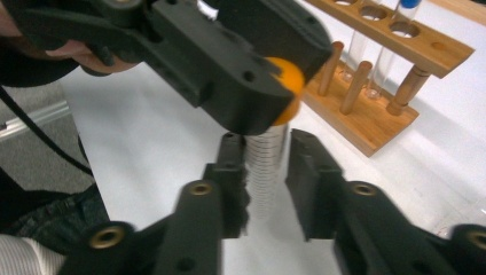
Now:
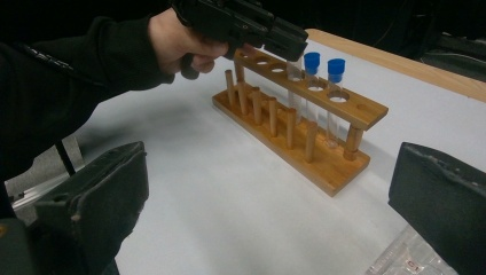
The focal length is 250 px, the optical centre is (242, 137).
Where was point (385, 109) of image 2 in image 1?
[470, 51]
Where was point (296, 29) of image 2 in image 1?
moved
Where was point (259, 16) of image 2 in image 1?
out of view
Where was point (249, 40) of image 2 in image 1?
moved
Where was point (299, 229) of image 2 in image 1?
hidden
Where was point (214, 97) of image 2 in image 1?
hidden
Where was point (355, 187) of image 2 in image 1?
[396, 147]
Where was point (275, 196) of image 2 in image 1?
hidden
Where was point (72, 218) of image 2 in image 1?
on the gripper
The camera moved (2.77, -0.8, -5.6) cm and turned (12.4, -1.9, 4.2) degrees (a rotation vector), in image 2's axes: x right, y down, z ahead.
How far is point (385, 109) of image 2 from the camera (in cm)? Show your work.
Same point in image 1: (470, 51)
Lens distortion: small
Without the rotation = (470, 51) rotated by (-12.4, 1.9, -4.2) degrees = (467, 90)
Disparity in x = 467 − 385 = 82 px
Pixels from centre = 467 − 242 = 225 px
Depth = (focal length × move right − pixels from centre × move ahead) ÷ disparity = (250 × 2.77 − 225 × (-5.6)) ÷ 82 = (692.5 − (-1260)) ÷ 82 = 1952.5 ÷ 82 = 23.8 cm
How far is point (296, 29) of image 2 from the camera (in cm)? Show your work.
Same point in image 1: it moved, so can't triangulate
Estimated depth ≈ 26.3 cm
